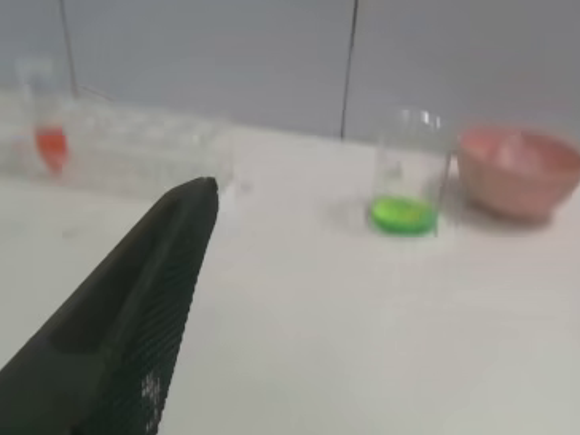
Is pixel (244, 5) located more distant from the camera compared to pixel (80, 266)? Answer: yes
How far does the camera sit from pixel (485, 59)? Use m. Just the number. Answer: 0.646
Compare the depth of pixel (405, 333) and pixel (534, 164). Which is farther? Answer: pixel (534, 164)
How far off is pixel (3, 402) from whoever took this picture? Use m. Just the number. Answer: 0.073
